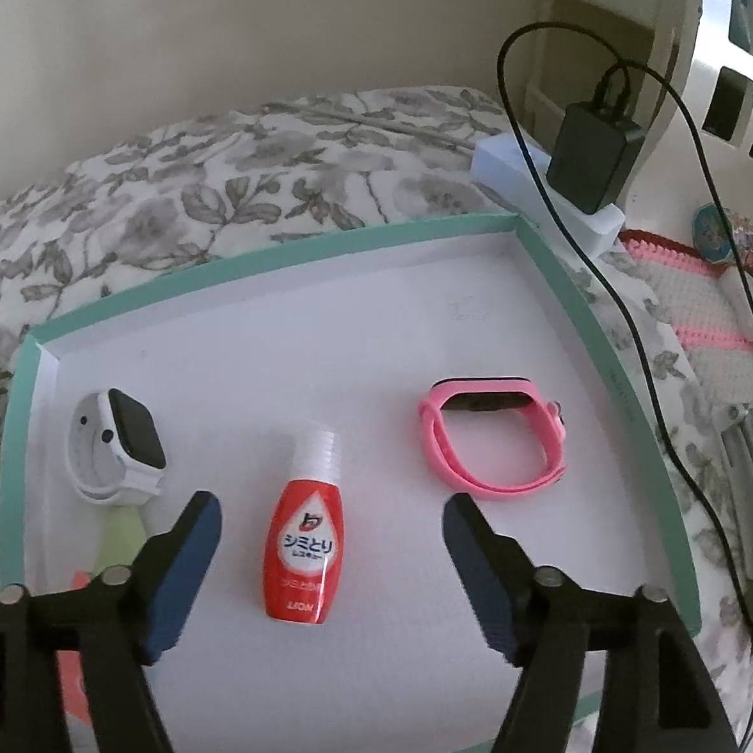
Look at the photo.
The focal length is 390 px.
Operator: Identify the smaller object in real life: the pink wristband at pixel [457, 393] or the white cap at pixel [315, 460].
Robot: the white cap
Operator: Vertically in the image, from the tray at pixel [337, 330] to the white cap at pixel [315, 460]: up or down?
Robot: down
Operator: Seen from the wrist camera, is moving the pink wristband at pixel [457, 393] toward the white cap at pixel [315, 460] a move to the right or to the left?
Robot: left
